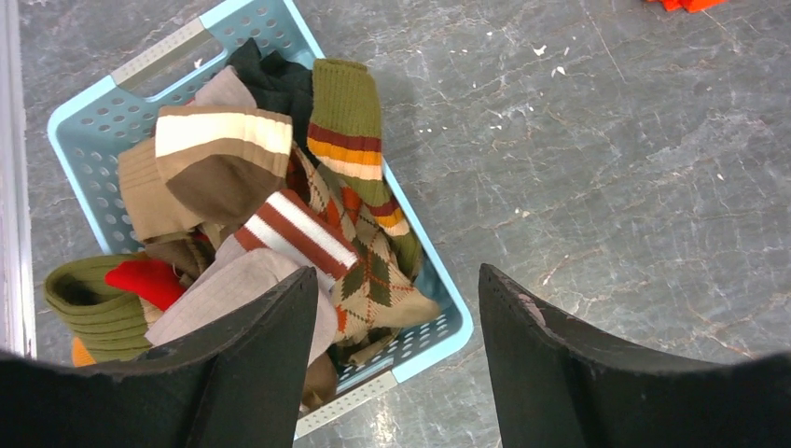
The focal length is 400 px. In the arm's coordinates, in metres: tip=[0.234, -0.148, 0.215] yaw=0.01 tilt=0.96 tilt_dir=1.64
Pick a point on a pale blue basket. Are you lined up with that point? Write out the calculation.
Pale blue basket: at (94, 104)
Going straight down, the gripper lands at: (416, 265)
Offset right in the image ≈ -0.239 m
Offset up in the image ≈ 0.122 m
Image right, in the arm's axes = (cos(yaw), sin(yaw)) = (cos(0.01), sin(0.01)) = (1.000, 0.010)
Image up, in the arm's axes = (-sin(yaw), cos(yaw)) = (-0.010, 1.000)
Move = offset right · image right + offset up · image up = -0.239 · (1.000, 0.010) + 0.122 · (-0.010, 1.000) = (-0.240, 0.120) m
New position = tip + move = (0.234, -0.148) + (-0.240, 0.120) = (-0.006, -0.028) m
Length of the move = √((-0.240)² + 0.120²) = 0.268 m
Lined up (within 0.02 m)? 0.268 ≥ 0.02, so no
